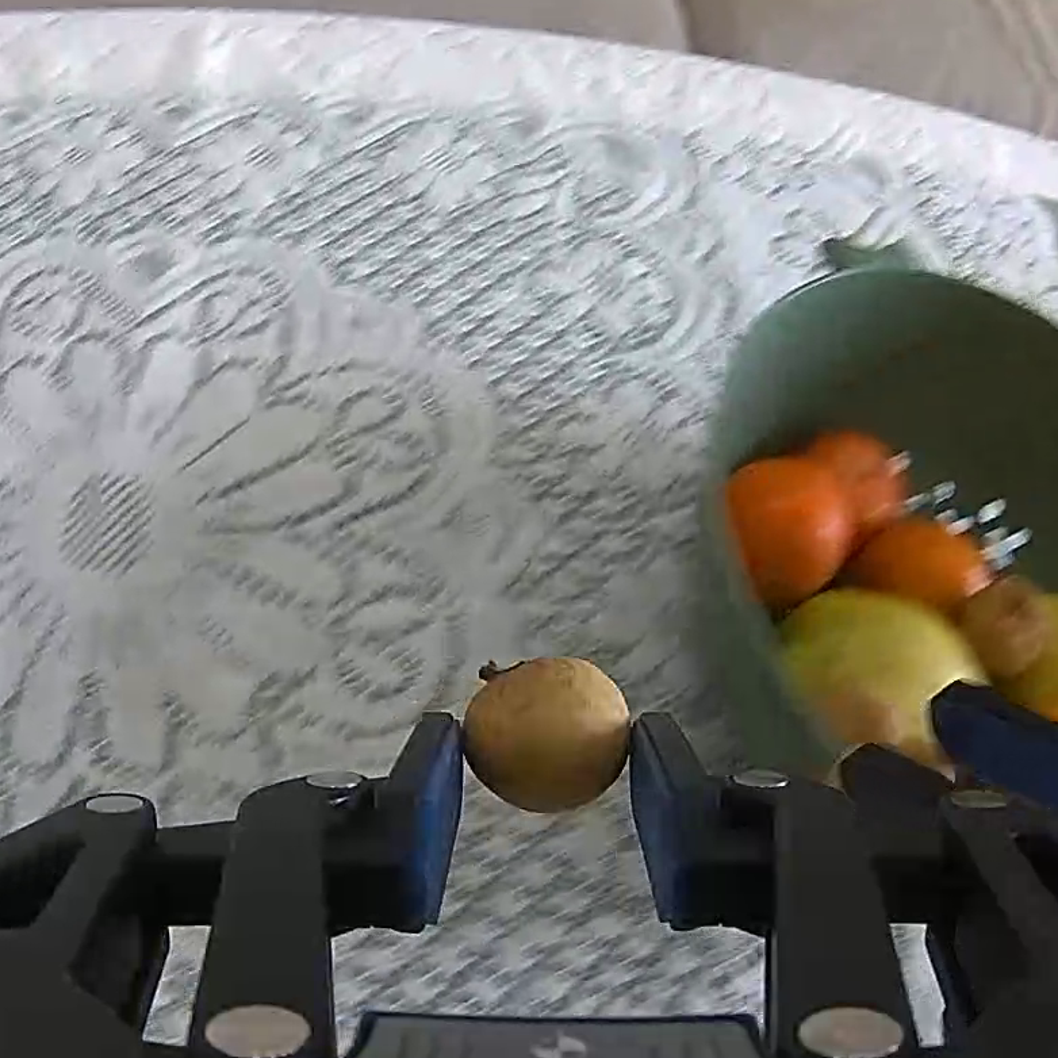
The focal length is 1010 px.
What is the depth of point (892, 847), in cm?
9.4
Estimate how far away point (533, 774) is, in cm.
14.8
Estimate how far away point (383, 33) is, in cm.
46.1
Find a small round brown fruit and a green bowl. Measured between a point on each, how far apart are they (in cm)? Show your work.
Small round brown fruit: at (549, 733), depth: about 14.8 cm
Green bowl: at (1000, 355), depth: about 32.8 cm
Gap across the image: about 17.9 cm
Depth gap = 32.8 - 14.8 = 18.0 cm
Distance = sqrt(gap across the image^2 + depth gap^2) = sqrt(17.9^2 + 18.0^2) = 25.4 cm
